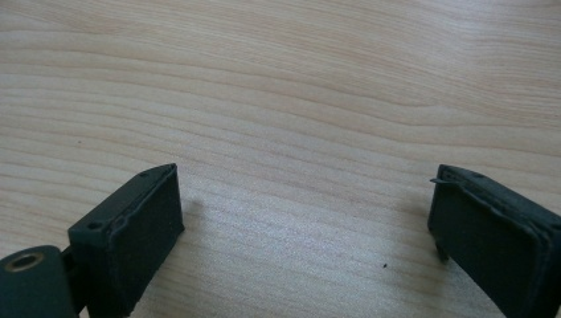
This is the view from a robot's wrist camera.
the surface at (241, 138)–the surface at (66, 36) distance - 11 cm
the surface at (420, 101)–the surface at (113, 131) distance - 13 cm
the surface at (402, 260)–the surface at (86, 207) distance - 11 cm
